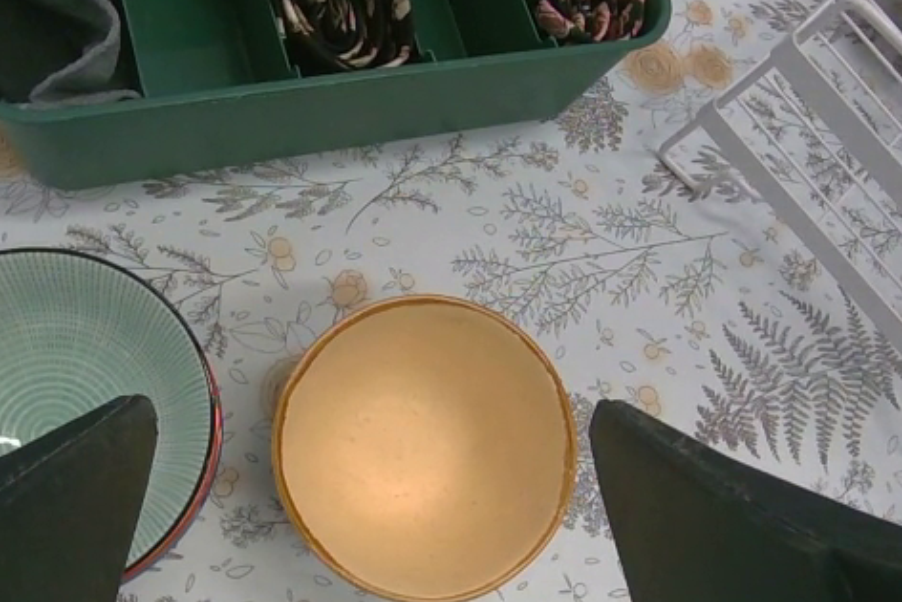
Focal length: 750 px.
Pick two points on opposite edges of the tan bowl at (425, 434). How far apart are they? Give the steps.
True size: about 11.1 cm
Edges: (320, 554), (532, 342)
Size in pixels = sqrt((532 - 320)^2 + (554 - 342)^2) = 300 px
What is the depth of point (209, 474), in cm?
24.9
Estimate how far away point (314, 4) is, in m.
0.356
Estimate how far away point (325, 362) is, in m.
0.290
